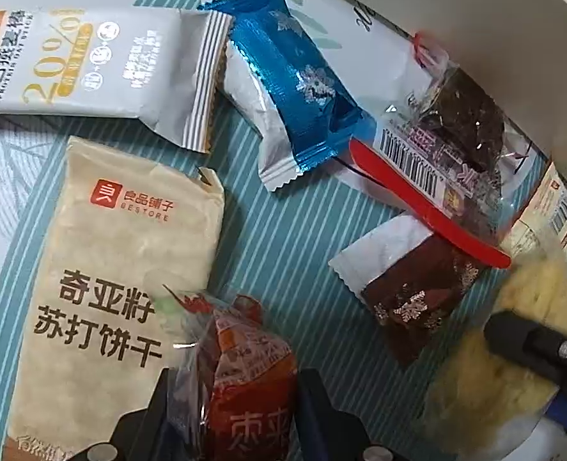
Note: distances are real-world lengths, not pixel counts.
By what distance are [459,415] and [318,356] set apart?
0.06 m

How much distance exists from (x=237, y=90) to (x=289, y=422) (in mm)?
107

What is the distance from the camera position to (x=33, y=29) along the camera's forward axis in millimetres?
105

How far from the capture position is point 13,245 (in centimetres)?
11.8

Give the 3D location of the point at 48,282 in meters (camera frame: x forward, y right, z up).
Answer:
(0.110, -0.075, -0.015)

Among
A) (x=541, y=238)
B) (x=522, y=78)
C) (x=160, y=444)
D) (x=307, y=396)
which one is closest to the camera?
(x=160, y=444)

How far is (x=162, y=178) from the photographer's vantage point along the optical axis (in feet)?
0.40

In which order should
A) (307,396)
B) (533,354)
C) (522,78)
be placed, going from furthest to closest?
1. (522,78)
2. (533,354)
3. (307,396)

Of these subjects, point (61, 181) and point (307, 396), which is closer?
point (307, 396)

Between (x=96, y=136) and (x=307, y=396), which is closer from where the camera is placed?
(x=307, y=396)

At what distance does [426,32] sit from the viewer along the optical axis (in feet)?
0.52

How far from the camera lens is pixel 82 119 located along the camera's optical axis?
129 millimetres

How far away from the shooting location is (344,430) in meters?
0.08

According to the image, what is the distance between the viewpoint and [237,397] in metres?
0.10

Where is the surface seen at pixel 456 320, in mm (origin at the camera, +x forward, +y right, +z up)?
(166, 80, -38)

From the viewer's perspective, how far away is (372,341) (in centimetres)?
15.4

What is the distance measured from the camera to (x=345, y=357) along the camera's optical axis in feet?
0.49

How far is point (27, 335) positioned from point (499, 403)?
0.17 metres

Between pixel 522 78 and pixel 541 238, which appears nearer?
pixel 522 78

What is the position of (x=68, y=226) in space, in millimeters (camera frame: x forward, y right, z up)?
(113, -68, 3)

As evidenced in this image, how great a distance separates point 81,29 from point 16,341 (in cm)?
11.2

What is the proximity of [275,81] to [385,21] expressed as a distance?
8.3 centimetres

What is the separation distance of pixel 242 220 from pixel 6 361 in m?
0.10
